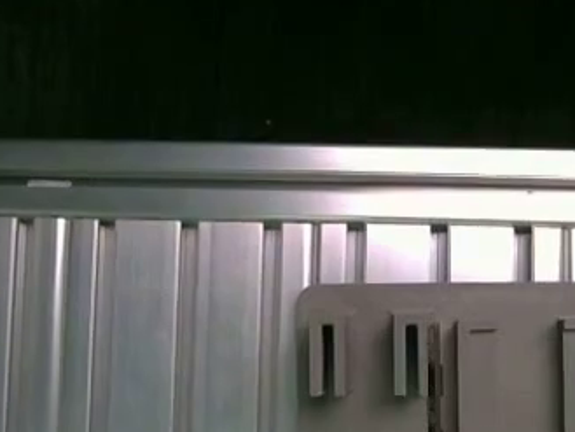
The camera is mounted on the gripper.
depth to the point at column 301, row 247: 32.9 cm.
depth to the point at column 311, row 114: 112.9 cm.
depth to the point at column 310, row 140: 112.8 cm.
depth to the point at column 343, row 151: 33.2 cm.
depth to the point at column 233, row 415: 32.1 cm.
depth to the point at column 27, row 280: 34.6 cm.
